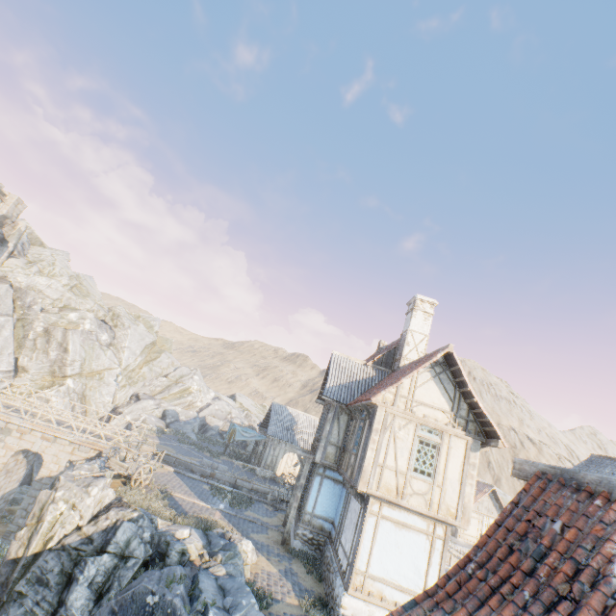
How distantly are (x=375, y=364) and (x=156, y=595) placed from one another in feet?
46.9

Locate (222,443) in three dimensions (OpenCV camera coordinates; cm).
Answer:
(-1019, 1618, 3684)

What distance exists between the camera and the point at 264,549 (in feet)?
44.5

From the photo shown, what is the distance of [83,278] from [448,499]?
159 ft

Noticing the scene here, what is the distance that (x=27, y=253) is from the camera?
3506 centimetres

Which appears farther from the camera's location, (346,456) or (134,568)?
(346,456)

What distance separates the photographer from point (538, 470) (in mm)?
4938

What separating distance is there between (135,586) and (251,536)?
255 inches

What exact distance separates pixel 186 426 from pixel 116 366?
38.6 ft

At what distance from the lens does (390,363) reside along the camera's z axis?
19.3m

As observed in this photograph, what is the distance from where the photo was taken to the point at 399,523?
35.4 feet

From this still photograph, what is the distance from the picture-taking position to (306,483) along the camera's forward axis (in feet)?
56.1

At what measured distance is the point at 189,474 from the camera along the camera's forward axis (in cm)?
1992

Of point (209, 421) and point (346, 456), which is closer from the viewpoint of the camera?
point (346, 456)

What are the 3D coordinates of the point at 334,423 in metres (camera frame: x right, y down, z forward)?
(1.37, 5.95, 15.92)

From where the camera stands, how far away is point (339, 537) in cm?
1291

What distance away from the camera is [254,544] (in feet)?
44.9

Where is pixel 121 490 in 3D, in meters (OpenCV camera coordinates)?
(-8.42, 8.25, 13.93)

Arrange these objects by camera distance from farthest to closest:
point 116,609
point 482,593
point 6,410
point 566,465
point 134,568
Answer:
point 566,465, point 6,410, point 134,568, point 116,609, point 482,593

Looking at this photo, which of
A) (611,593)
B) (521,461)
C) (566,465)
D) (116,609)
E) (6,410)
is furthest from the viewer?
(566,465)

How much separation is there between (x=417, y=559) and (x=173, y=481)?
13886 mm

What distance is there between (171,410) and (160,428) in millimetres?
6403

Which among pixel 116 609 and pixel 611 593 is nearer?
pixel 611 593
